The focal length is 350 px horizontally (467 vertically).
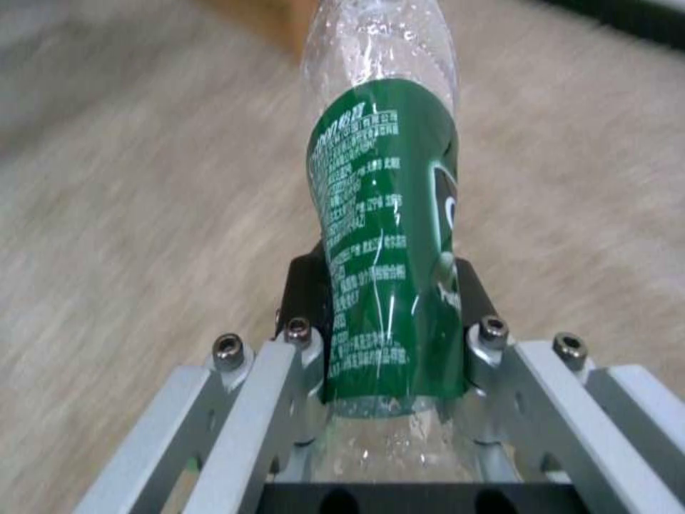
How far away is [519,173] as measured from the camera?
0.35m

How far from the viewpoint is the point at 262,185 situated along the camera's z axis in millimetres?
321

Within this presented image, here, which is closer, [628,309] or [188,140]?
[628,309]

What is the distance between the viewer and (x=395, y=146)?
102 millimetres

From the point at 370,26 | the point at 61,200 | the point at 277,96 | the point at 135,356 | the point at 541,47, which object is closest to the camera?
the point at 370,26

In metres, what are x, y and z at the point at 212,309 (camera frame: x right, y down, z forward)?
(-0.096, 0.029, 0.254)

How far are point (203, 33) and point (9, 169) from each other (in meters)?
0.24

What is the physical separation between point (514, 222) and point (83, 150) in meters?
0.41

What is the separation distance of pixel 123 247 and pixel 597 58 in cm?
60.3

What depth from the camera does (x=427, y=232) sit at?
0.10 m

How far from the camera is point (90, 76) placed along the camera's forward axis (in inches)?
15.49

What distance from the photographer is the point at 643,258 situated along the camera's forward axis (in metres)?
0.30

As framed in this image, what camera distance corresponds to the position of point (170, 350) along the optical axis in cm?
23.7

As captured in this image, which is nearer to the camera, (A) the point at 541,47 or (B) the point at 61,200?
(B) the point at 61,200

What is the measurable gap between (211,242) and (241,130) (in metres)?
0.12

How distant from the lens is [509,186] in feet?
1.11

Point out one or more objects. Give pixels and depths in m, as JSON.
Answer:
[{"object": "green label", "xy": [386, 235], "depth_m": 0.098}]

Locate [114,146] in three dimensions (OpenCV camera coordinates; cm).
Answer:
(-22.4, -8.1, 33.6)
